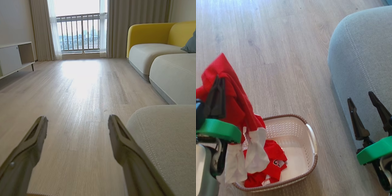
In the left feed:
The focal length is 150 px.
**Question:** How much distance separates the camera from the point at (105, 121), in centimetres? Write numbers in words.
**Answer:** One hundred ten centimetres

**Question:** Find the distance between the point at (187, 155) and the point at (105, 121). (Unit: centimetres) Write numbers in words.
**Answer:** Seventy-seven centimetres

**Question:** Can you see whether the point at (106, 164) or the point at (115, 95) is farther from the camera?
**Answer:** The point at (115, 95)

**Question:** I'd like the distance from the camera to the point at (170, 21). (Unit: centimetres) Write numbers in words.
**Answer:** Two hundred ninety-five centimetres

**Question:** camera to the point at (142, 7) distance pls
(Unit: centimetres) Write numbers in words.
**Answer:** Two hundred ninety-nine centimetres

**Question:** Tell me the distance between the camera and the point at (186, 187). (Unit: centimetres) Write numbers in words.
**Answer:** Twenty-eight centimetres

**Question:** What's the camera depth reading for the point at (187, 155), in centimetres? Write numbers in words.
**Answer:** Thirty-three centimetres

